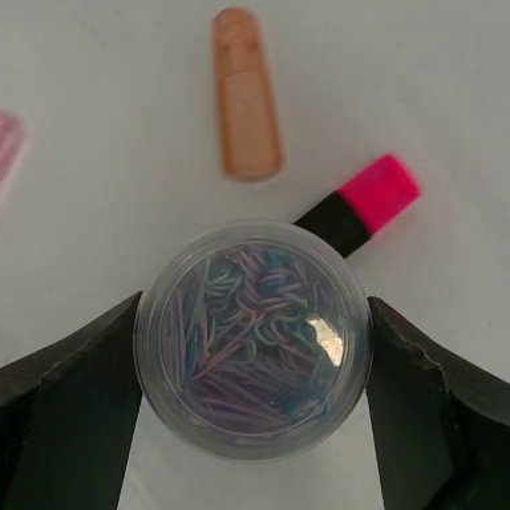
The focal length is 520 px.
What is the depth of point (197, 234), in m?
0.239
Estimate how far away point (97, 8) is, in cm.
25.1
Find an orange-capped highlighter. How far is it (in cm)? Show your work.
Pixel: (254, 157)
Opposite edges: (218, 96), (272, 91)
Span in pixels = sqrt((272 - 218)^2 + (96 - 91)^2) = 54 px
True span ≈ 2.5 cm
Depth = focal length * true span / span in pixels = 520 * 2.5 / 54 = 24.1 cm
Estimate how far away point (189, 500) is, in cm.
21.9
